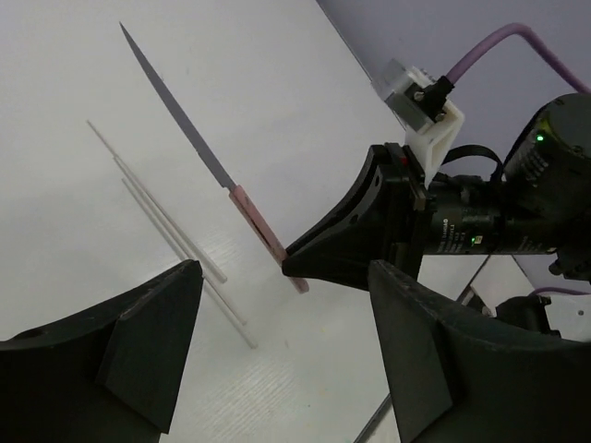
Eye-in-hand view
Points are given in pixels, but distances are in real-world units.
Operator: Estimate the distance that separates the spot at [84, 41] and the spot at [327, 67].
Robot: ~411 mm
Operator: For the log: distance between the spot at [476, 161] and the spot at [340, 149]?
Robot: ~328 mm
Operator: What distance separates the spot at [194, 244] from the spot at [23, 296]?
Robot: ~156 mm
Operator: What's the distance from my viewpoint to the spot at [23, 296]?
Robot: ~296 mm
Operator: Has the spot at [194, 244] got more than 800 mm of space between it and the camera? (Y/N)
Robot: N
